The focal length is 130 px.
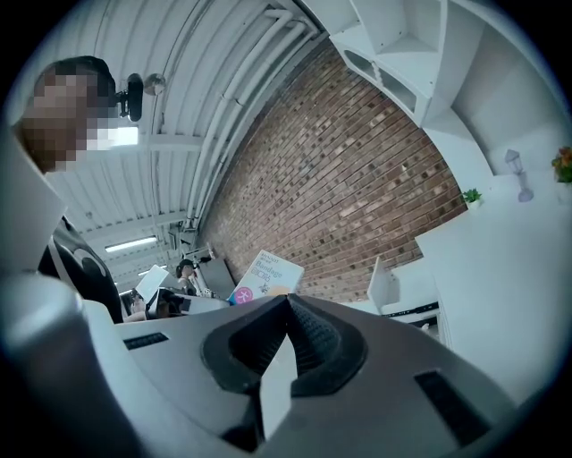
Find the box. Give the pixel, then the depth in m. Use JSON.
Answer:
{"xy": [265, 274], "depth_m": 0.220}

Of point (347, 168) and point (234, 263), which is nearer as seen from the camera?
point (347, 168)

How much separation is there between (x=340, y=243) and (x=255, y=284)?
3.184 feet

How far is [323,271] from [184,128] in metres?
2.399

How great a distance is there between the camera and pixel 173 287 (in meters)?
0.200

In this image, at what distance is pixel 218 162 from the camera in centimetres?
172.6

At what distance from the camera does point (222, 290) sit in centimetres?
227.1

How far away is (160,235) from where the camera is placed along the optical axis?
10.312ft

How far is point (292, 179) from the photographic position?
1216mm

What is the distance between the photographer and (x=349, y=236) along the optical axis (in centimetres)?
98.7

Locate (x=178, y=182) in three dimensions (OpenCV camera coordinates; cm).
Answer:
(-199.9, -85.4, 204.2)

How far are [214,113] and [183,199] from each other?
79.61 inches

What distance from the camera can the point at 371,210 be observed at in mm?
850

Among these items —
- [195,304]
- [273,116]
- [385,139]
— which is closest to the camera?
[195,304]

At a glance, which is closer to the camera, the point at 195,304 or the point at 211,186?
the point at 195,304

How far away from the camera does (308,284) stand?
1.343m

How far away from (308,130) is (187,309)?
1.322 metres

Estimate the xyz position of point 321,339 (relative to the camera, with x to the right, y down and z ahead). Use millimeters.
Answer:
(20, 65, 64)
